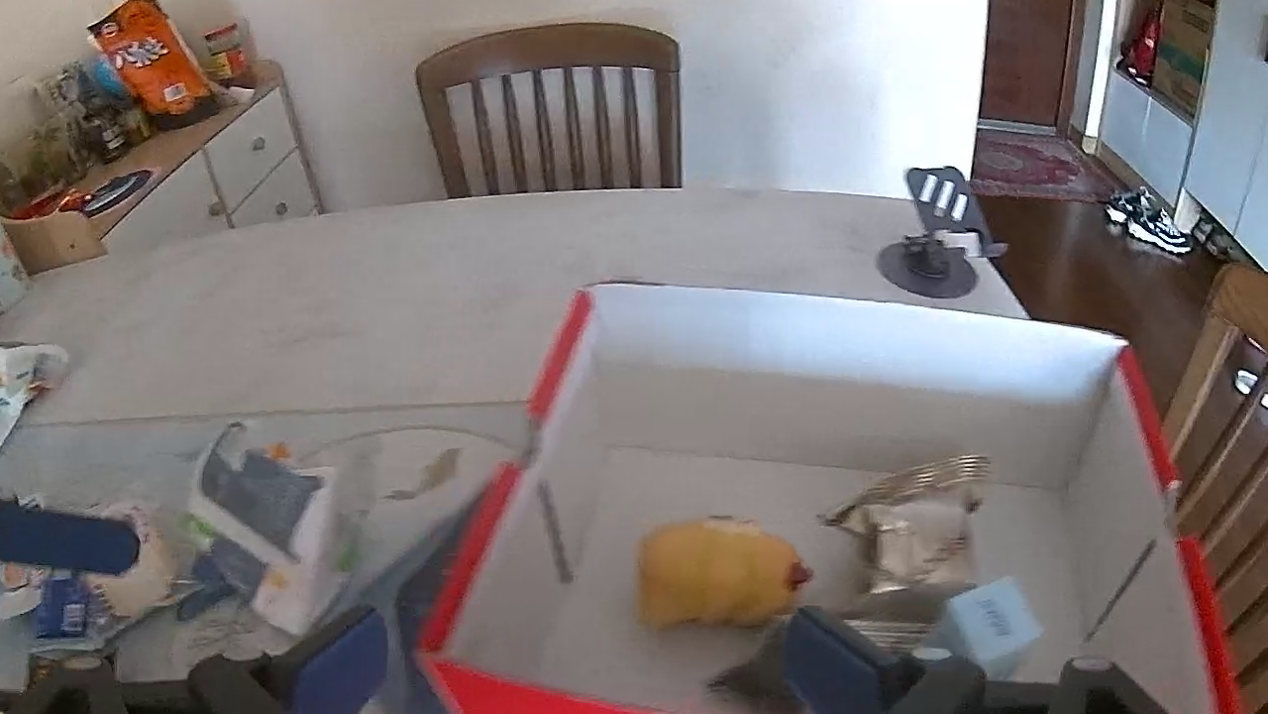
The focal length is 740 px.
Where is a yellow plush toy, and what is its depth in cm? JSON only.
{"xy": [719, 570], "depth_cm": 31.2}
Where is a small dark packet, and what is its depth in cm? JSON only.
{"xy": [756, 680], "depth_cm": 30.0}
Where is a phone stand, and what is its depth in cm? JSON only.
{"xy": [939, 226], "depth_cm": 47.9}
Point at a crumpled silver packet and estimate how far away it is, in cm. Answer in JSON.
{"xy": [913, 531], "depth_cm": 30.7}
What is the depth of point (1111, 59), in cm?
206.1
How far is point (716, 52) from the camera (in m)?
1.138
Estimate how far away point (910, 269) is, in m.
0.535
